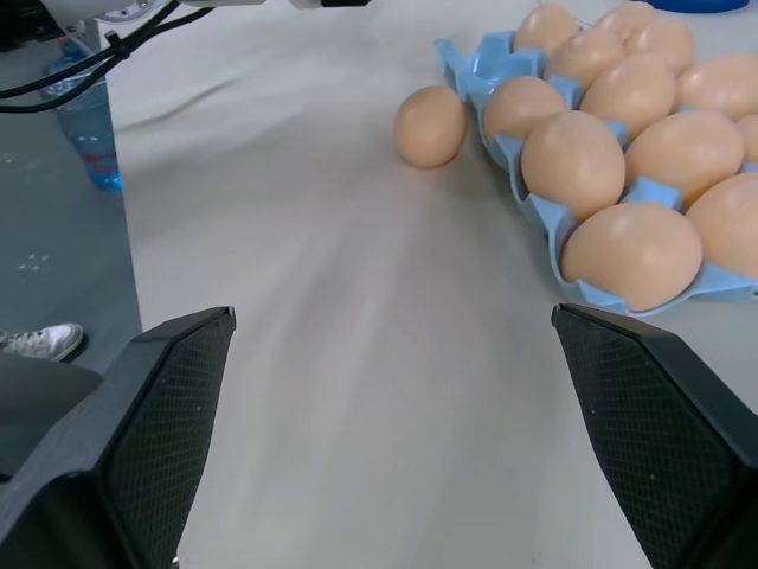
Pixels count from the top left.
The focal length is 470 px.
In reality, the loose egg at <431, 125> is 3.9 cm wide.
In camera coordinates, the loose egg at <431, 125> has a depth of 24.8 cm.
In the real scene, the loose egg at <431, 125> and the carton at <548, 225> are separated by 9.1 cm, point to point.
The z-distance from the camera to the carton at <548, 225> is 19.3 cm.
